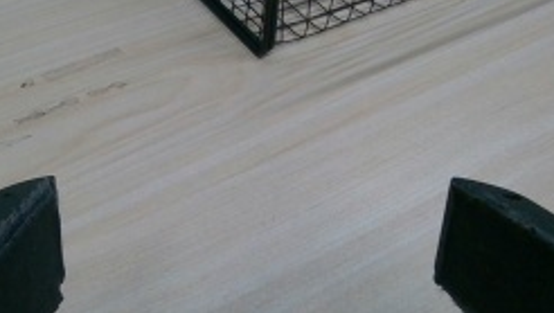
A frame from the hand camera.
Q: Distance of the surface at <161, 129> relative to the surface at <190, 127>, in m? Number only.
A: 0.013
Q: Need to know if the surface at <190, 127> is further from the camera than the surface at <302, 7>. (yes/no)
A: No
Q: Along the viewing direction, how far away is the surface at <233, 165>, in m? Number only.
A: 0.198
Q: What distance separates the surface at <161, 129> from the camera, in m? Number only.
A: 0.210
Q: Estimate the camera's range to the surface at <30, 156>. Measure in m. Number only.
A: 0.197
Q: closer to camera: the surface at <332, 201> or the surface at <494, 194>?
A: surface at <494, 194>
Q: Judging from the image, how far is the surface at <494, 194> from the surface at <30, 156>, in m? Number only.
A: 0.177
